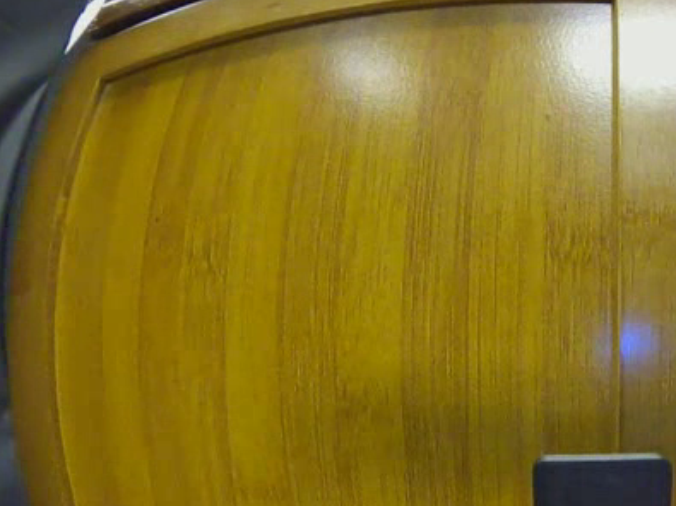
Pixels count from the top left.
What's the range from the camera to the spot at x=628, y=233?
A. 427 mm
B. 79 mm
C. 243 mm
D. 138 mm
D. 138 mm

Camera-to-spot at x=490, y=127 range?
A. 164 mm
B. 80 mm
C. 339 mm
A. 164 mm

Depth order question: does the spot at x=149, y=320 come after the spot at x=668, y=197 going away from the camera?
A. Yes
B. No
A. Yes

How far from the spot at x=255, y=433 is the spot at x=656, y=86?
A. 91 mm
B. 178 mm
B. 178 mm

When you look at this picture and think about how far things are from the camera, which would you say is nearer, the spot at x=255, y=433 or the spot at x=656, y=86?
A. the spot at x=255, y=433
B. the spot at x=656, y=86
B. the spot at x=656, y=86

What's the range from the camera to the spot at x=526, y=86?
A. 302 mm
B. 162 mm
B. 162 mm

